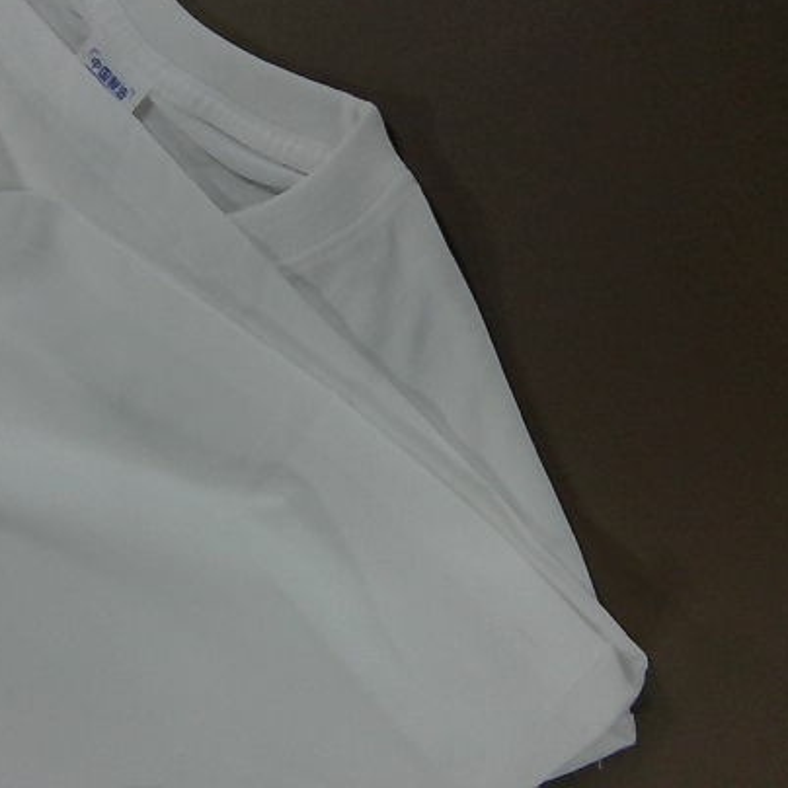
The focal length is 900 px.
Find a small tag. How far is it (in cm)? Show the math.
Location: (116, 84)
Opposite edges: (82, 49), (138, 101)
Size in the image = √((138 - 82)² + (101 - 49)²) = 76 px
Real size ≈ 2.7 cm
Depth = focal length · real size / size in the image = 900 · 2.7 / 76 = 32.0 cm
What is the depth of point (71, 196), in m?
0.321
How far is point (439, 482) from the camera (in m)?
0.286
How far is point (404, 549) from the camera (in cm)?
29.3
